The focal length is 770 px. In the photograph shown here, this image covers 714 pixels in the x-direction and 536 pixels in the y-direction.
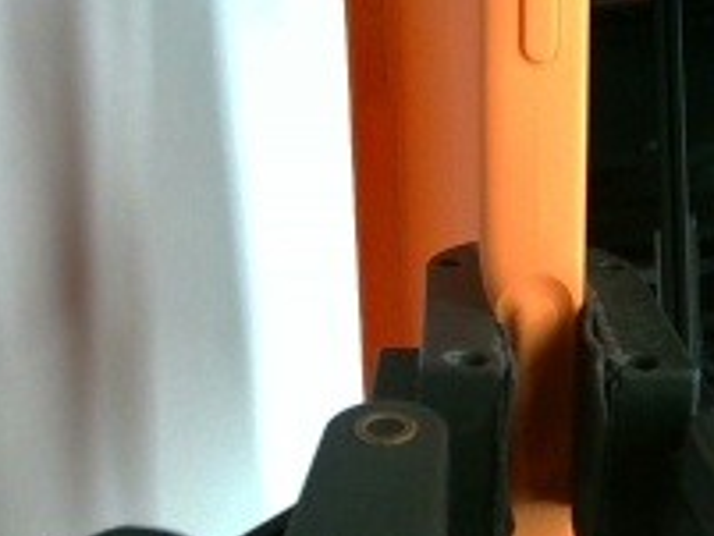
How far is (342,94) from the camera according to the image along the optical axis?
0.25 m

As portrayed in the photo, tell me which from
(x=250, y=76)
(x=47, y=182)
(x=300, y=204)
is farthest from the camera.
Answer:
(x=300, y=204)

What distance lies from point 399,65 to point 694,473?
11.4 centimetres

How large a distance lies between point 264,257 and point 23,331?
0.252 feet

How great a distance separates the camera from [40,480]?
0.462 ft

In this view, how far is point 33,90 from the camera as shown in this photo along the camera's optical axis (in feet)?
0.46

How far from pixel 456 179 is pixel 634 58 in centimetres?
147.5

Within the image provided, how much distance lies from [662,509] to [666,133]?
1056 millimetres

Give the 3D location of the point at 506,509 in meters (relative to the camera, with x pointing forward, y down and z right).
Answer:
(0.079, 0.025, 0.016)

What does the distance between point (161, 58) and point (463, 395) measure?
0.12 meters

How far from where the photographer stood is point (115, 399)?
0.515 ft

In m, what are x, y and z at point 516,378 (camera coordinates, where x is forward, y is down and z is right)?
(0.081, 0.012, 0.017)

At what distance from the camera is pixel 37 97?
0.461 feet

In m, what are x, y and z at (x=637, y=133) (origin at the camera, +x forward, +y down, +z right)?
(1.338, -0.244, 0.507)

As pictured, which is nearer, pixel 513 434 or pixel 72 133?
pixel 513 434

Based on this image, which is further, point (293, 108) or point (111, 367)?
point (293, 108)

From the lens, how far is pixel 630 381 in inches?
2.71

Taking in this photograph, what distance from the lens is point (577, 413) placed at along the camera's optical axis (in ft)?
0.26

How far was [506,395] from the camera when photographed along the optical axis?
0.07 meters

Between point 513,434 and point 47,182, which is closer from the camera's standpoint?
point 513,434

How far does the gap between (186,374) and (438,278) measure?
0.10 meters

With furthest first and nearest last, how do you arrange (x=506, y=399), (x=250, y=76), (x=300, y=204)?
(x=300, y=204), (x=250, y=76), (x=506, y=399)

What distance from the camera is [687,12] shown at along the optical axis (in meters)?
1.44
